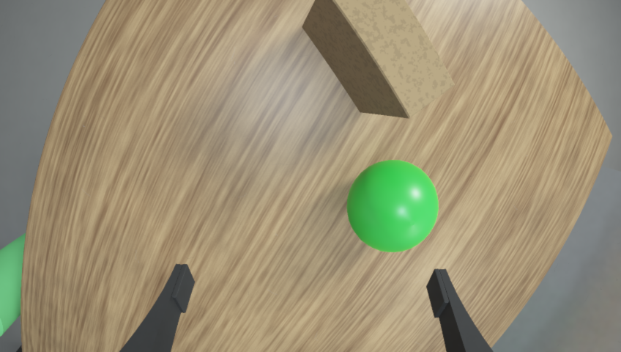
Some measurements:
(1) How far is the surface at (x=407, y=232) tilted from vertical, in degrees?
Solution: 80 deg
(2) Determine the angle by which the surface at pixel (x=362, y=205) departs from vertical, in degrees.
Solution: 27 deg
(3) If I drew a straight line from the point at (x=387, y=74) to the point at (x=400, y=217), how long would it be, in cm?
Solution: 8.8 cm
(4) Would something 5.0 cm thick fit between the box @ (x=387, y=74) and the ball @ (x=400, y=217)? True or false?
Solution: false
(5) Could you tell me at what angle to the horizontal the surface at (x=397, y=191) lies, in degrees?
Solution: 38 deg
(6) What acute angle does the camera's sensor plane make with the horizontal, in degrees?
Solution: 16 deg
